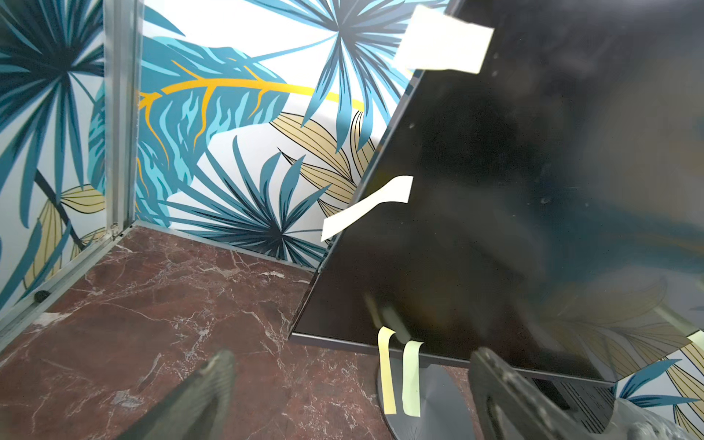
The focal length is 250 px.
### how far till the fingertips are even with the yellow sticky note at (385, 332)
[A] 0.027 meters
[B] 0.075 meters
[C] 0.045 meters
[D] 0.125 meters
[D]

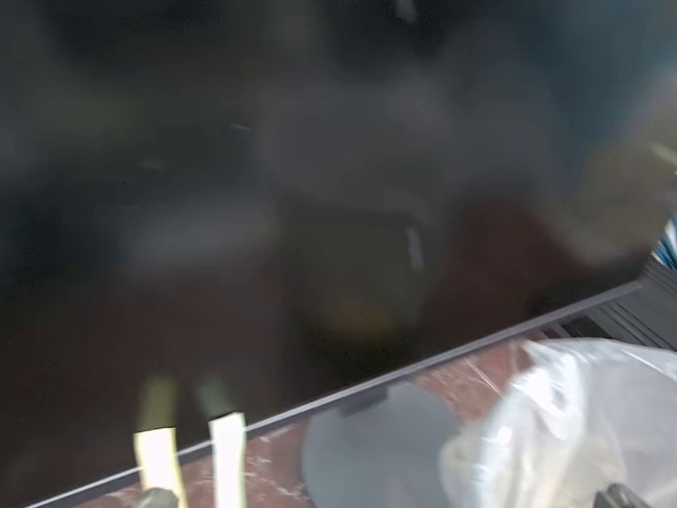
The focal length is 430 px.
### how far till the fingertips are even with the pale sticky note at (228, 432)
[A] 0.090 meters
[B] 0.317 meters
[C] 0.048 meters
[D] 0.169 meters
[D]

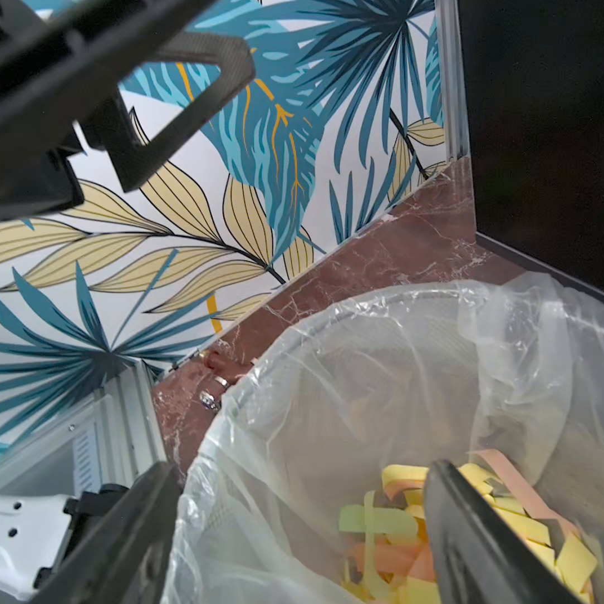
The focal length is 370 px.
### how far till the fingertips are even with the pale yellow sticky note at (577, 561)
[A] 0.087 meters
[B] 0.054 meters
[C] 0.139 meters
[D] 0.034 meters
[A]

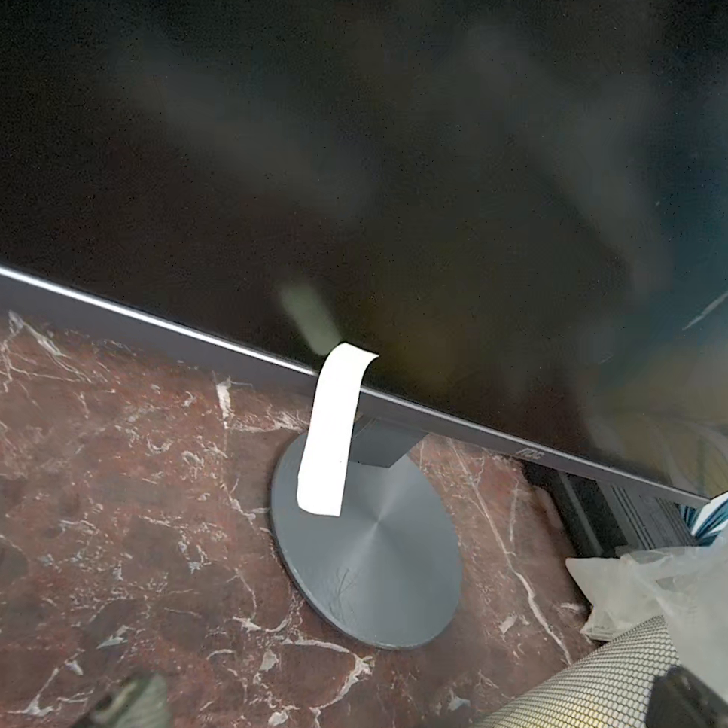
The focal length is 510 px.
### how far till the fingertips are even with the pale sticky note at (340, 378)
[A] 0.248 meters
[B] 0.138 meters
[B]

